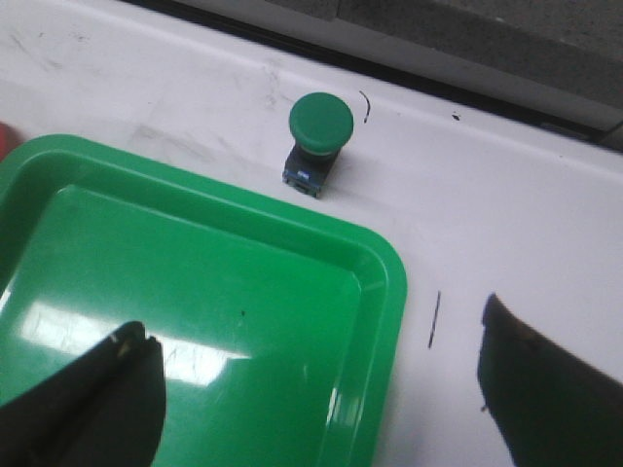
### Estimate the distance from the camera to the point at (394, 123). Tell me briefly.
It's about 366 mm away.

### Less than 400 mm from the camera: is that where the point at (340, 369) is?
Yes.

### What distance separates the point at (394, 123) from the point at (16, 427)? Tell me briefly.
Estimated: 332 mm.

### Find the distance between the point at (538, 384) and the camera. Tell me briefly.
Roughly 88 mm.

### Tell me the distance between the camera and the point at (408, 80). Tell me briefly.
I'd estimate 382 mm.

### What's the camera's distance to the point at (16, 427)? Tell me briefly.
Roughly 71 mm from the viewpoint.

